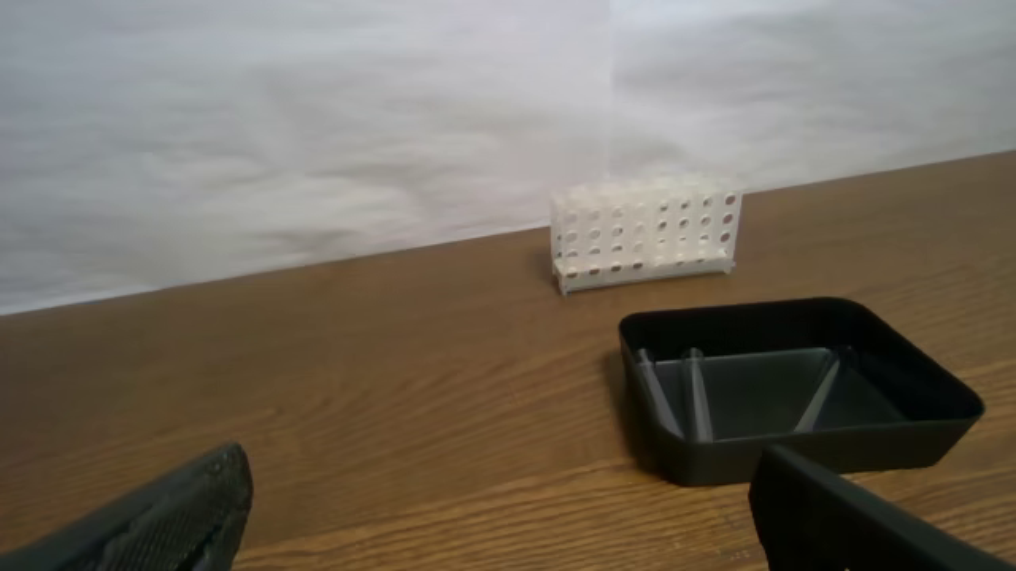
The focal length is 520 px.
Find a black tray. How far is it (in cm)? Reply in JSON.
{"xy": [791, 373], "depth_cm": 38.4}
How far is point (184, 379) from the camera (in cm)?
43.3
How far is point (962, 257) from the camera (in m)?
0.520
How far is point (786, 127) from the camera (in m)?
0.678
